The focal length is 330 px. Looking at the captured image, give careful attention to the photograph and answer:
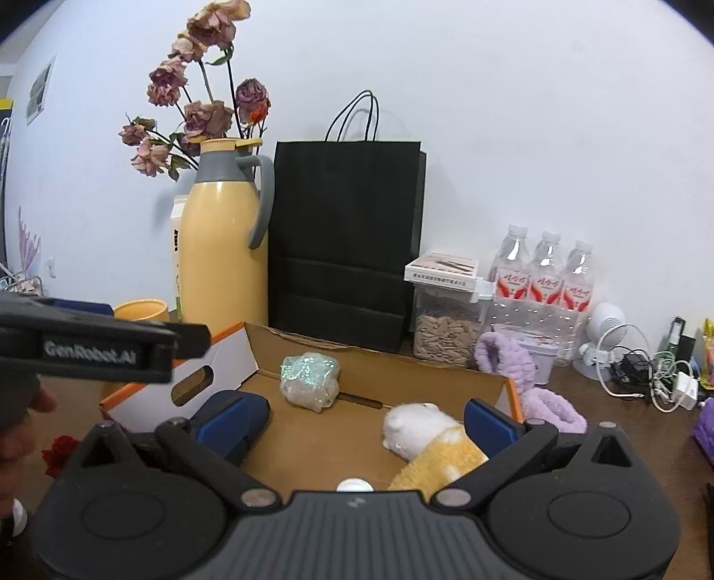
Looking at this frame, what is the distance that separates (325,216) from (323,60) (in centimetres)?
36.3

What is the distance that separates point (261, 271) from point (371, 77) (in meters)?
0.430

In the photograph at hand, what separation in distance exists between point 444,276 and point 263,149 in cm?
47.7

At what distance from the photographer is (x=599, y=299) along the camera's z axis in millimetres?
508

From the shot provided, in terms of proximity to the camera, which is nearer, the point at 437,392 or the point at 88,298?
the point at 437,392

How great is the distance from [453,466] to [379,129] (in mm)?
565

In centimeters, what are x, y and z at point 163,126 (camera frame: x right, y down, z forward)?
(-52.5, -52.9, 67.0)

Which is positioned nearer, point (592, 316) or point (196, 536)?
point (196, 536)

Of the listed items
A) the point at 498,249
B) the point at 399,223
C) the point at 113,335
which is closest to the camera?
the point at 113,335

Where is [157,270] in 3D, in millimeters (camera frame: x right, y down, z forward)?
(-571, -148, 814)

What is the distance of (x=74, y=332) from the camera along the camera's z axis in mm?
80

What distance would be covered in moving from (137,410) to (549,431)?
31.1cm

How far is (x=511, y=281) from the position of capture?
511 millimetres

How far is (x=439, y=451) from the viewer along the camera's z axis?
0.244 m

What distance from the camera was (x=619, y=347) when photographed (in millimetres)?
484

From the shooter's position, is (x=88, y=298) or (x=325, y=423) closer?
(x=325, y=423)

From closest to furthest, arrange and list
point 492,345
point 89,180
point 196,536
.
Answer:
1. point 196,536
2. point 492,345
3. point 89,180

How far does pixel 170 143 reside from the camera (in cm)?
50.5

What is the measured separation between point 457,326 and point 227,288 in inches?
13.32

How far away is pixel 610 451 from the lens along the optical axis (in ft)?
0.228

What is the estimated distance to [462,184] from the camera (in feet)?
1.750

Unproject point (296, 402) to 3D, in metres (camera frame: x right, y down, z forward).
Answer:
(-0.068, 0.088, 0.355)

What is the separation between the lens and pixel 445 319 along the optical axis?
48.6cm
